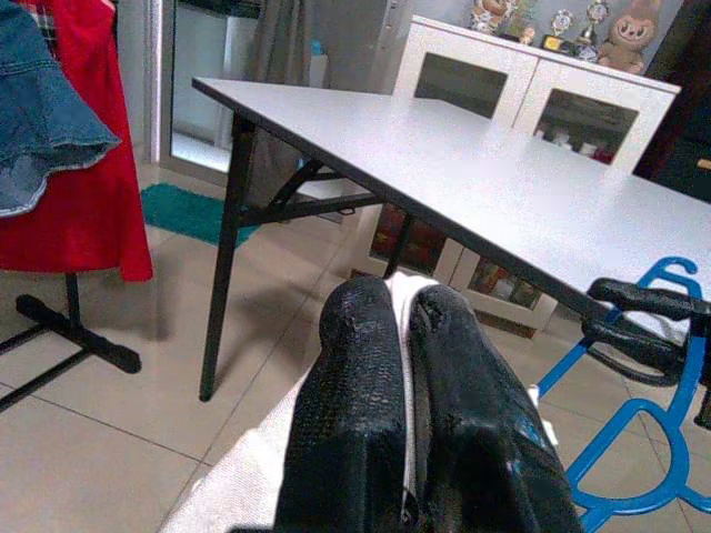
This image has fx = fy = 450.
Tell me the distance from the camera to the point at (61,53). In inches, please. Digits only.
26.9
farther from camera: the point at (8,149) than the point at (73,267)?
No
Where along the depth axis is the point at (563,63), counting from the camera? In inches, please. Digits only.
44.1
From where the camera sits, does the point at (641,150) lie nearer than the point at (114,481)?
No
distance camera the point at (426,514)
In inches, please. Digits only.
2.6
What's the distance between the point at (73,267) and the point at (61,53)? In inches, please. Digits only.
15.3
